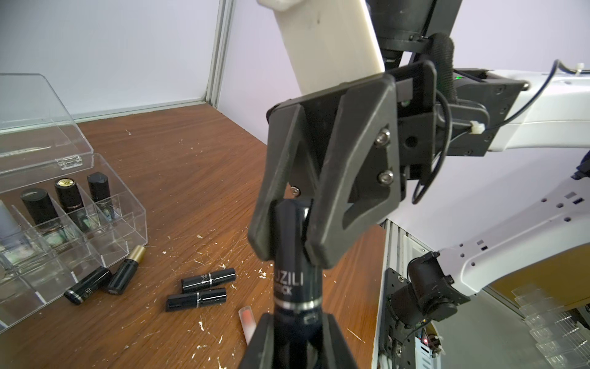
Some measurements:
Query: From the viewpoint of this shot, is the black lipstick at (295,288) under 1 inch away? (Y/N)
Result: N
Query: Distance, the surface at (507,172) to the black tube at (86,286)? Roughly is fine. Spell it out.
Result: thirty-one inches
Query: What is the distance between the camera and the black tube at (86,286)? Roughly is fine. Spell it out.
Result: ten inches
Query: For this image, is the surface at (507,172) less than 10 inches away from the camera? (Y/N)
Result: N
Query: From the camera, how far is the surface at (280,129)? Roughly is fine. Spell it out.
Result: four inches
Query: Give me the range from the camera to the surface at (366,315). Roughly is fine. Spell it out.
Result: sixteen inches
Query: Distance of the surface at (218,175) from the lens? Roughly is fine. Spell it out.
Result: nineteen inches
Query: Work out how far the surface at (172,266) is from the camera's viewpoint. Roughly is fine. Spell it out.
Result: thirteen inches
